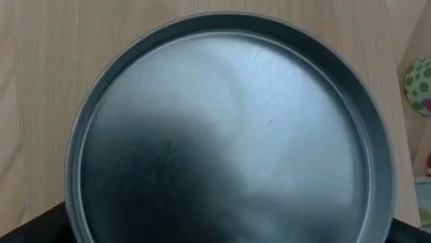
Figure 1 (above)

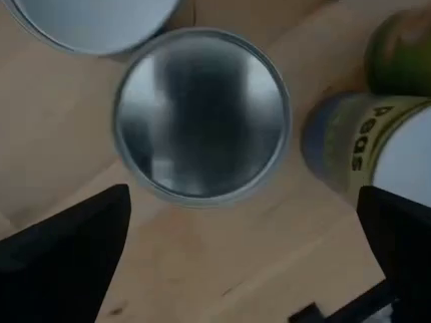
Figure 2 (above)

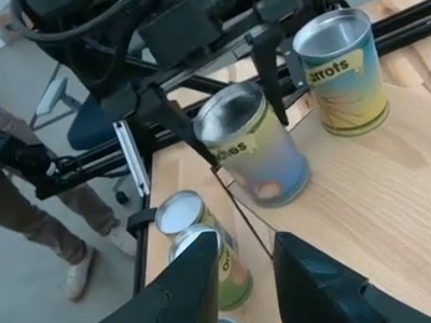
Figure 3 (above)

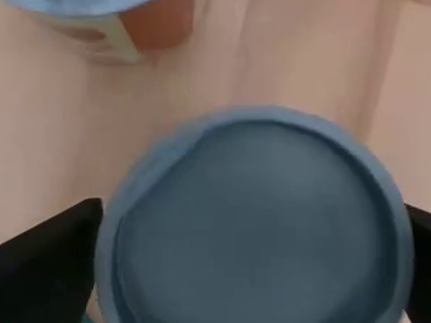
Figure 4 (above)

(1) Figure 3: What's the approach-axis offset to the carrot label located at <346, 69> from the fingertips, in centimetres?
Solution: About 26 cm, forward only.
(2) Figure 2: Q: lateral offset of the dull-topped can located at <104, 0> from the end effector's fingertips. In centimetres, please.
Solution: Just about 5 cm left.
